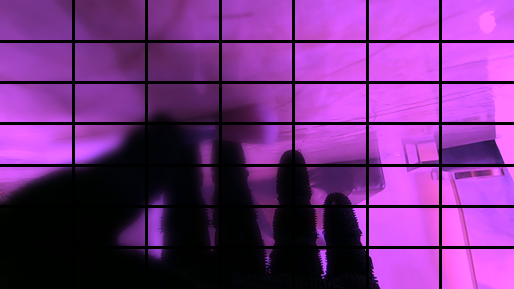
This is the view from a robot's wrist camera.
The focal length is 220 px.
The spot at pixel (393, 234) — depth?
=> The spot at pixel (393, 234) appears at a camera distance of 0.544 m.
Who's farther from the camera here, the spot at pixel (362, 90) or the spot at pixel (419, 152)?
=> Between the spot at pixel (362, 90) and the spot at pixel (419, 152), the more distant from the lens is the spot at pixel (419, 152).
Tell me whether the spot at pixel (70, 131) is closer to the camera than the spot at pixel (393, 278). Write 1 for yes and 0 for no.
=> 1
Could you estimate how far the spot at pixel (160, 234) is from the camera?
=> Looking through the camera, the spot at pixel (160, 234) is about 0.540 m away.
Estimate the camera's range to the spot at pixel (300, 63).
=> Seen from the camera, the spot at pixel (300, 63) lies at a depth of 0.062 m.
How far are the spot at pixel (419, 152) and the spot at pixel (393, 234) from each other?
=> Measured point to point, the spot at pixel (419, 152) and the spot at pixel (393, 234) are 0.219 m apart.
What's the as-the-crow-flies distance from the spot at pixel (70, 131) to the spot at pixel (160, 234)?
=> The Euclidean distance from the spot at pixel (70, 131) to the spot at pixel (160, 234) measures 0.508 m.
